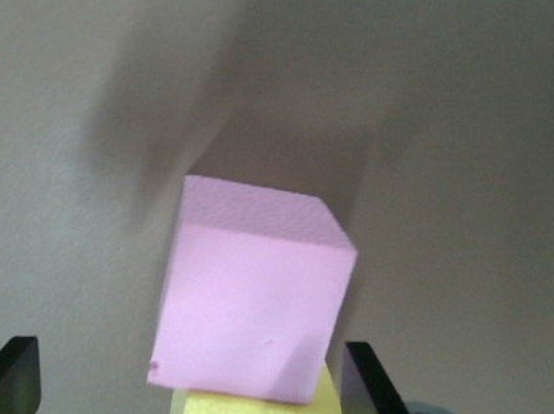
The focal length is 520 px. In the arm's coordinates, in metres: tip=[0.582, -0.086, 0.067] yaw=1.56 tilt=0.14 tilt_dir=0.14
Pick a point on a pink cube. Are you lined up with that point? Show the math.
Pink cube: pixel (249, 289)
Spot straight below the gripper: (192, 345)
Error right in the picture ≈ 0.020 m
Error up in the picture ≈ 0.020 m
Picture right, in the arm's axes = (cos(yaw), sin(yaw)) = (cos(1.56), sin(1.56)) = (0.011, 1.000)
Picture up, in the arm's axes = (-sin(yaw), cos(yaw)) = (-1.000, 0.011)
Move = error right × picture right + error up × picture up = 0.020 × (0.011, 1.000) + 0.020 × (-1.000, 0.011) = (-0.020, 0.020) m
Goal = tip + move = (0.582, -0.086) + (-0.020, 0.020) = (0.562, -0.066) m
Length of the move = √((-0.020)² + 0.020²) = 0.028 m
Lined up (within 0.02 m)? 0.028 ≥ 0.02, so no
